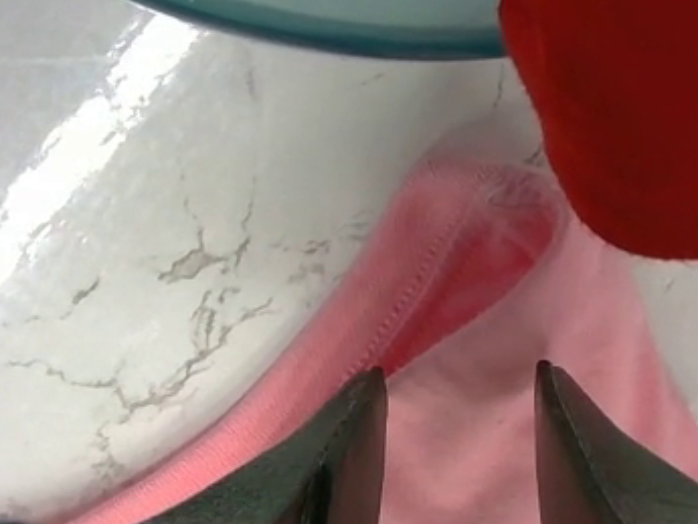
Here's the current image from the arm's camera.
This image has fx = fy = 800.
[request] Find the distance between the spot at pixel (547, 183) and the camera. Measure in millimetres. Roughly is fine. Digits only.
[reply] 160
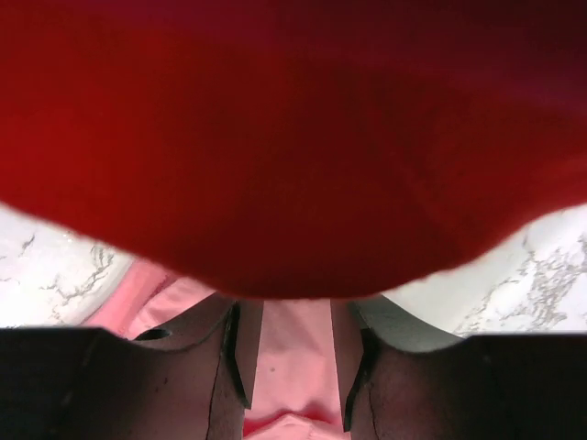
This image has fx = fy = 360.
[request] Find the distance between the spot at pixel (9, 344) and the camera. Measure in millimetres. Roughly is fine. Digits only.
[reply] 33
